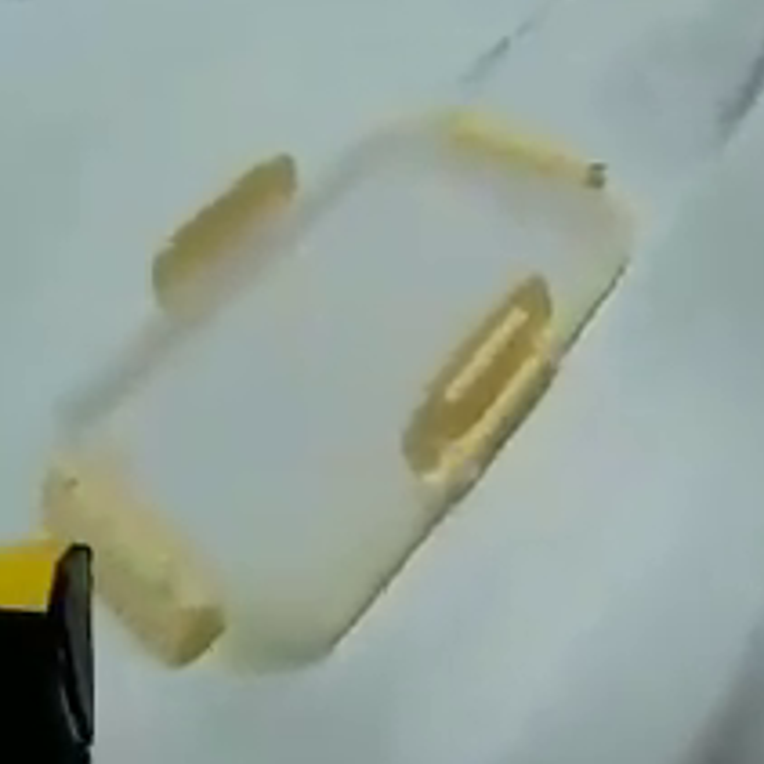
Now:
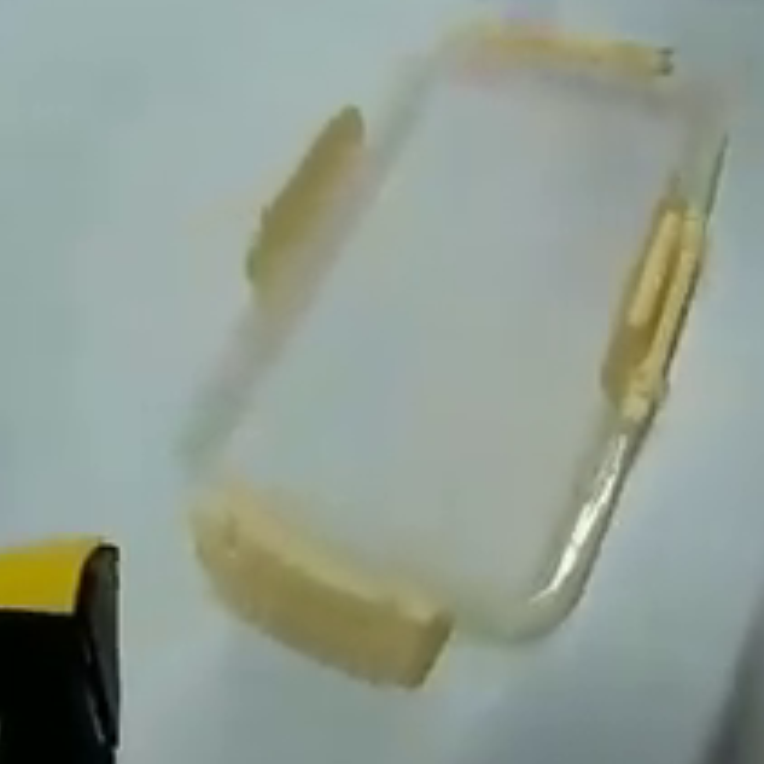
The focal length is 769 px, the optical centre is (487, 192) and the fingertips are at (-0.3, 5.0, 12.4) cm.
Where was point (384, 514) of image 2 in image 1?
[205, 514]
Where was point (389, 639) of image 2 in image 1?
[163, 614]
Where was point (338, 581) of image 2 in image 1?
[138, 552]
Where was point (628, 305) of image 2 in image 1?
[446, 383]
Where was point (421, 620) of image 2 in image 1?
[192, 608]
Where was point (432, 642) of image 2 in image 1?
[205, 631]
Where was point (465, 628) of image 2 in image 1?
[237, 629]
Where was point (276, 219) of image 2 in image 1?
[189, 238]
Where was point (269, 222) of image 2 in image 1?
[182, 240]
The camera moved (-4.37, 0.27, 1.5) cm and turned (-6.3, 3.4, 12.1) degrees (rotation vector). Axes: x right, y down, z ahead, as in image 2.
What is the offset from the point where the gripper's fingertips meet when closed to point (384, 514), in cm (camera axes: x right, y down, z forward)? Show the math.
In image 1: (205, 514)
Lens distortion: too large to triangulate
Estimated depth ≈ 17.3 cm
Right of the camera ≈ -2.5 cm
Down from the camera ≈ 7.8 cm
From the fingertips = (right, down, depth) − fingertips = (-2.5, 7.8, 17.3) − (-0.3, 5.0, 12.4) = (-2.2, 2.8, 4.9) cm
Would closing now pinch that exact spot? no
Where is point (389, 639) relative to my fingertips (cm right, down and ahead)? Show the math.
In image 1: (163, 614)
Lens distortion: too large to triangulate
Estimated depth ≈ 14.3 cm
Right of the camera ≈ -2.1 cm
Down from the camera ≈ 9.5 cm
From the fingertips = (right, down, depth) − fingertips = (-2.1, 9.5, 14.3) − (-0.3, 5.0, 12.4) = (-1.8, 4.5, 1.9) cm
Would closing now pinch that exact spot? no
